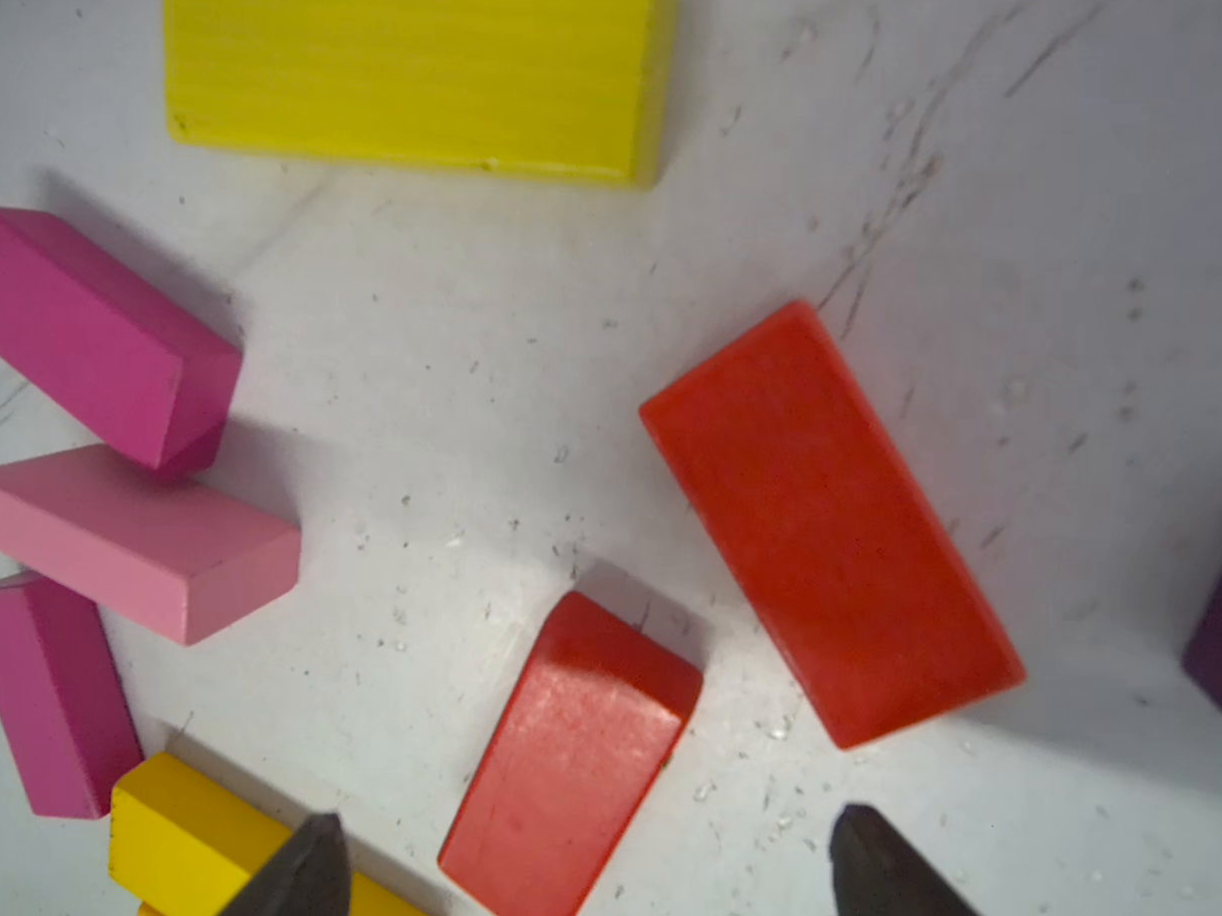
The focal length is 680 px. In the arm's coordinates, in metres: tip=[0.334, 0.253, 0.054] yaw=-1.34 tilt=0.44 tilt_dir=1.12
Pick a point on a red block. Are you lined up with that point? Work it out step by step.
Red block: pixel (572, 770)
Spot straight below the gripper: (633, 755)
Gap right in the picture ~ -0.012 m
Gap up in the picture ~ -0.006 m
Picture right, in the arm's axes = (cos(yaw), sin(yaw)) = (cos(-1.34), sin(-1.34)) = (0.229, -0.973)
Picture up, in the arm's axes = (-sin(yaw), cos(yaw)) = (0.973, 0.229)
Move = gap right * picture right + gap up * picture up = -0.012 * (0.229, -0.973) + (-0.006) * (0.973, 0.229) = (-0.009, 0.010) m
Target = tip + move = (0.334, 0.253) + (-0.009, 0.010) = (0.325, 0.263) m
Length of the move = sqrt((-0.009)**2 + 0.010**2) = 0.013 m
Lined up (within 0.02 m)? 0.013 < 0.02, so yes
